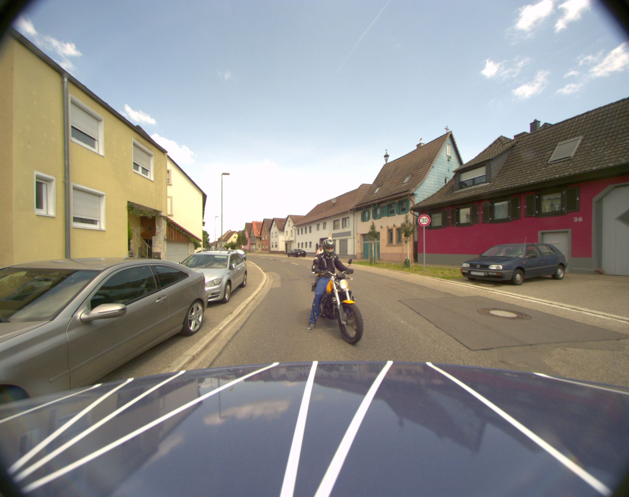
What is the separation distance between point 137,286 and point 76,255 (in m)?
6.76

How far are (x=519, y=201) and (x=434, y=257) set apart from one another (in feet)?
20.0

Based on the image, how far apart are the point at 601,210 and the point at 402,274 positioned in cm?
844

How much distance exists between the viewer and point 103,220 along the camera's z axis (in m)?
8.16

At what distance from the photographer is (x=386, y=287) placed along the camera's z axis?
8.75 meters

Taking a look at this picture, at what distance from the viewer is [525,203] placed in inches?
457

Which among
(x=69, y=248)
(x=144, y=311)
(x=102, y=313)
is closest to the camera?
(x=144, y=311)

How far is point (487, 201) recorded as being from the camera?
518 inches

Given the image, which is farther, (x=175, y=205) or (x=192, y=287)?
(x=175, y=205)

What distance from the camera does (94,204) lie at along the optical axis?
25.9 feet

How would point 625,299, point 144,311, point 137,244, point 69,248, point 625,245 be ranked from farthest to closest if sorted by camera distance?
point 137,244 > point 625,245 > point 69,248 > point 625,299 > point 144,311

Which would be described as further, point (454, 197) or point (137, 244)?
point (454, 197)

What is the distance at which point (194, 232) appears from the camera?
71.3 feet

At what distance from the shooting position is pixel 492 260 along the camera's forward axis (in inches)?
338

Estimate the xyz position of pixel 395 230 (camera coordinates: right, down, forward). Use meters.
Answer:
(7.40, -1.88, 20.53)

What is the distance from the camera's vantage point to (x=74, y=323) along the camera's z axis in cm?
212

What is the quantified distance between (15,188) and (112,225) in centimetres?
312

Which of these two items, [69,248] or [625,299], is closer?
[625,299]

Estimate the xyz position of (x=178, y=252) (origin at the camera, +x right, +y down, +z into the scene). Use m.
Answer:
(-9.26, 0.13, 14.89)

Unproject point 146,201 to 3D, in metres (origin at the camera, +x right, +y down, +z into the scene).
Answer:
(-8.13, -2.36, 10.62)

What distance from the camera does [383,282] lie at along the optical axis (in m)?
9.88

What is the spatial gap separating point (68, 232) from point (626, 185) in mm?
20039

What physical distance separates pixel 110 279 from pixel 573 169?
16.3m
